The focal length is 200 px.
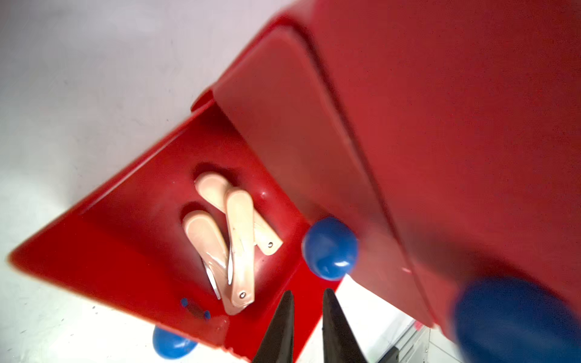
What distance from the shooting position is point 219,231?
0.17 meters

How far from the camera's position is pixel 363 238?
0.10m

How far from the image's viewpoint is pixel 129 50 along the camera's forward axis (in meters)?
0.14

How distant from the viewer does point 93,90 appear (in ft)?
0.42

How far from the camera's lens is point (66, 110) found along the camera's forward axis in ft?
0.40

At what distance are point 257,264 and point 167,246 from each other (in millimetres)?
85

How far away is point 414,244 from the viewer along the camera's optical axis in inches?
3.04

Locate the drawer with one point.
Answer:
[94,251]

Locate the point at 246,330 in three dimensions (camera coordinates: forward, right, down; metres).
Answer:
(0.192, -0.050, 0.131)

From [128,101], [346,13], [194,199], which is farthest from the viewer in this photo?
[194,199]

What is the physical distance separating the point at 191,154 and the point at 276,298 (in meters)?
0.17

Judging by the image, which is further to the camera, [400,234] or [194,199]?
[194,199]

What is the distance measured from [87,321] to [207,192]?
10.8 centimetres

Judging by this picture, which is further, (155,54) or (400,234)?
(155,54)

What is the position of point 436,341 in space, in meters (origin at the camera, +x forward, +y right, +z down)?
(0.557, 0.375, 0.410)

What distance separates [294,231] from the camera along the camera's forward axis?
234mm

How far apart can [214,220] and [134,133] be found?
0.275 feet

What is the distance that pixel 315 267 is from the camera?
0.350ft
